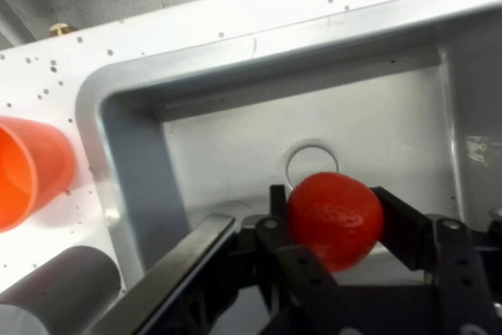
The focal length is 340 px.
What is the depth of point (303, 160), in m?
0.257
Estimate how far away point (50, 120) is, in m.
0.197
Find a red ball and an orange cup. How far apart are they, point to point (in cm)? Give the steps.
Red ball: pixel (335, 214), depth ≈ 13.5 cm
Orange cup: pixel (42, 173), depth ≈ 16.3 cm
Gap in the image plane ≈ 13.6 cm
Depth gap = 16.3 - 13.5 = 2.8 cm
Straight-line distance = sqrt(gap in the image plane^2 + depth gap^2) = sqrt(13.6^2 + 2.8^2) = 13.9 cm
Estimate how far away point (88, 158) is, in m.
0.196
